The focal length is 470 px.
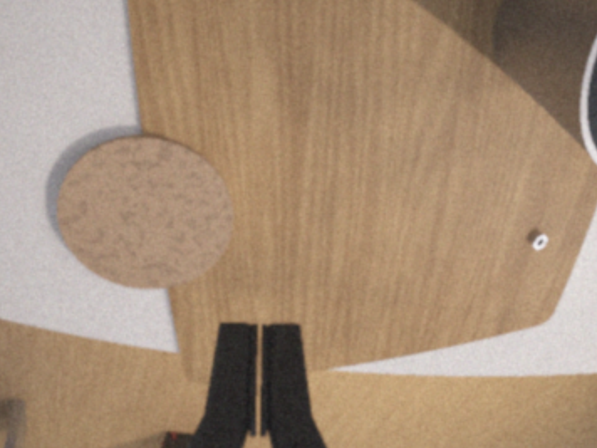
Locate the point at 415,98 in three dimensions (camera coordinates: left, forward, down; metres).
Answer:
(-0.056, 0.218, -0.060)

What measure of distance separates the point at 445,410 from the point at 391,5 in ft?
5.86

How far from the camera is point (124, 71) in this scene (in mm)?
185

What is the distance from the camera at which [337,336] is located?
0.30 m

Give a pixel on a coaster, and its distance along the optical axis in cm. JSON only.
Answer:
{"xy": [145, 212], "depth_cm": 21.8}

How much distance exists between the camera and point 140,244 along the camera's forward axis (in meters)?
0.23

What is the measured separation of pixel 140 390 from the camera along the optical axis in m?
1.29

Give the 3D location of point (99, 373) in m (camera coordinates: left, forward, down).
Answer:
(0.556, 1.219, 0.430)

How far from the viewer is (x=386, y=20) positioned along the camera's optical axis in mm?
194

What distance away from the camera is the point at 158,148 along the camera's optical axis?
7.95 inches

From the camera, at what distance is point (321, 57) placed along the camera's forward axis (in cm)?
19.8

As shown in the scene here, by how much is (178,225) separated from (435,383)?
1.54m

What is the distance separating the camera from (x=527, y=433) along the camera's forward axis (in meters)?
2.06
